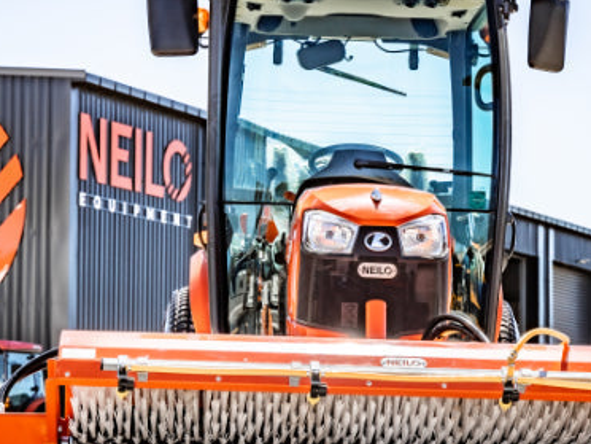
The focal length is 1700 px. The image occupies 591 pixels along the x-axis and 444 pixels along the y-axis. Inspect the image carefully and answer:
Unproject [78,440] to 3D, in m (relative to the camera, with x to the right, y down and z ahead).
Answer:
(-0.73, 0.74, 5.70)

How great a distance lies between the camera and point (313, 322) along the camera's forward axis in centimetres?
665

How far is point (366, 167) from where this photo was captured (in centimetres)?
704

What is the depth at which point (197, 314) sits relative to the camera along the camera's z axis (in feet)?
24.6

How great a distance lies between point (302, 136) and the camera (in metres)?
7.25

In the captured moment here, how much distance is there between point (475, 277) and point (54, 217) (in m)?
16.4

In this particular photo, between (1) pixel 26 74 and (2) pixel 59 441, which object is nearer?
(2) pixel 59 441

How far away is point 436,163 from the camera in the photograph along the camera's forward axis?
23.8 feet

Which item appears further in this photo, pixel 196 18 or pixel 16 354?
pixel 16 354

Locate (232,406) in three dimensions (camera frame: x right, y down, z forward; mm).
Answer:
(-211, 621, 5710)

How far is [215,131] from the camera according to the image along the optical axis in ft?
23.4

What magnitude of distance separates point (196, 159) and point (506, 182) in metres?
19.1

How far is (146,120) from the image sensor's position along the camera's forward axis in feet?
81.7

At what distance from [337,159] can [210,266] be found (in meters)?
0.70

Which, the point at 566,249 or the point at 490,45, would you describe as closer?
the point at 490,45

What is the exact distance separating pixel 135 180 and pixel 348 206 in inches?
717

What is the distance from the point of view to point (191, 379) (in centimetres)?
561

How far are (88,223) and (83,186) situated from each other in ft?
1.68

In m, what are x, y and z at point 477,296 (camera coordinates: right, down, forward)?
(0.76, 0.31, 7.16)

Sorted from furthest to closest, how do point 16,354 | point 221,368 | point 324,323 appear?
point 16,354, point 324,323, point 221,368

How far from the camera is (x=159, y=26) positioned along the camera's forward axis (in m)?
6.66

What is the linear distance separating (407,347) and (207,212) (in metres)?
1.69

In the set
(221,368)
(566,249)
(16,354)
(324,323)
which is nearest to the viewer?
(221,368)
